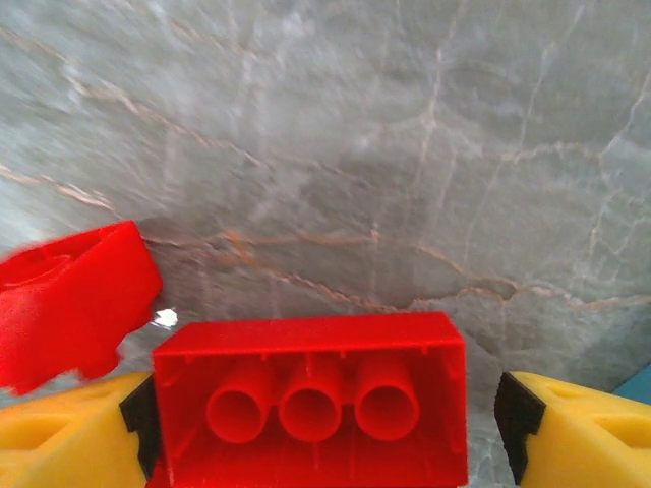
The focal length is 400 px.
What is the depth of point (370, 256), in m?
0.099
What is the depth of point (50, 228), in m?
0.106
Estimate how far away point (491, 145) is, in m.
0.094
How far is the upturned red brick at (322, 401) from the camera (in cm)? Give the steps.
Actual size: about 6.1 cm
Endpoints: (159, 405), (465, 399)
Apparent size = sqrt((465 - 159)^2 + (405 - 399)^2) = 306 px
Depth = focal length * actual size / apparent size = 400 * 6.1 / 306 = 8.0 cm
